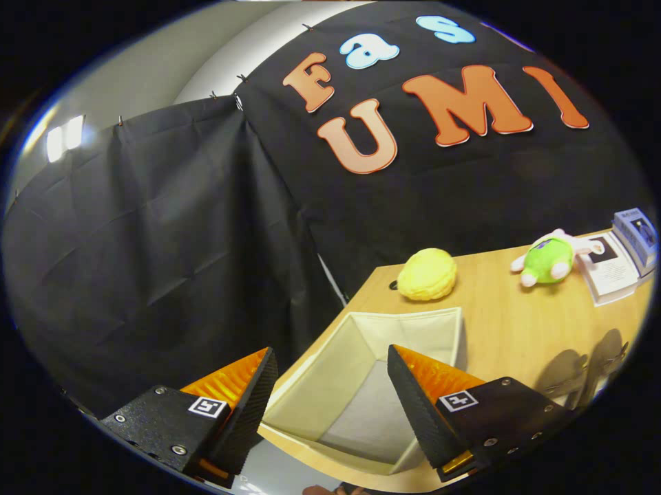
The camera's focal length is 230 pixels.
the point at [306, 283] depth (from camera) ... 39 in.
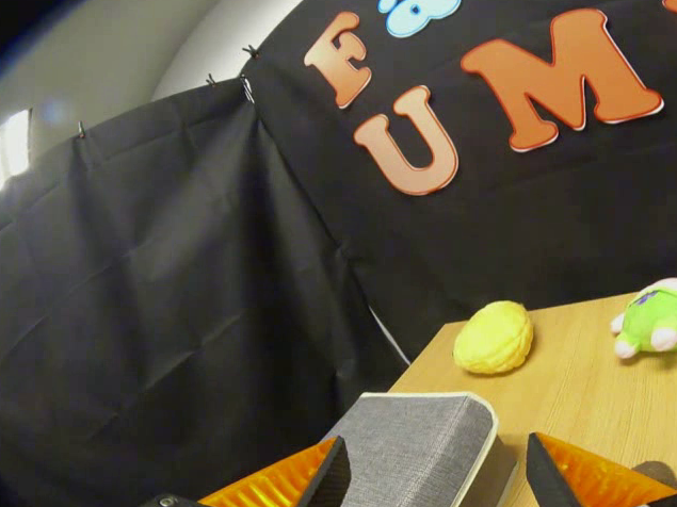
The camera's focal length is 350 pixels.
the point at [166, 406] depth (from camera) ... 32 in.
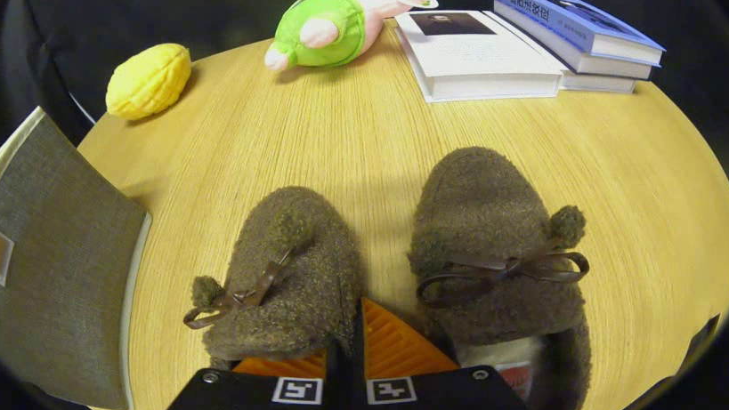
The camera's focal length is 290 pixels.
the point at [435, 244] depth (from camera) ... 5 in.
